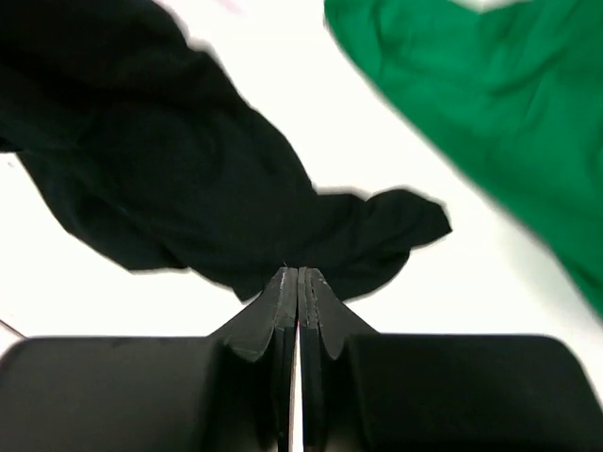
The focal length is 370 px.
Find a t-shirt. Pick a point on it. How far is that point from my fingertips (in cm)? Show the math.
Where the fingertips would meet: at (298, 276), depth ~ 14.9 cm
T-shirt: at (160, 179), depth ~ 29.7 cm
Ahead = object depth - fingertip depth = 29.7 - 14.9 = 14.8 cm
Right of the fingertips ~ -11.0 cm
Down from the fingertips ~ -5.7 cm
Distance = sqrt(ahead**2 + right**2 + down**2) = sqrt(14.8**2 + (-11.0)**2 + (-5.7)**2) = 19.3 cm
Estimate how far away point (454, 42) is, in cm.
35.0
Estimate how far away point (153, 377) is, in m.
0.031
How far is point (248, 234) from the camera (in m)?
0.318
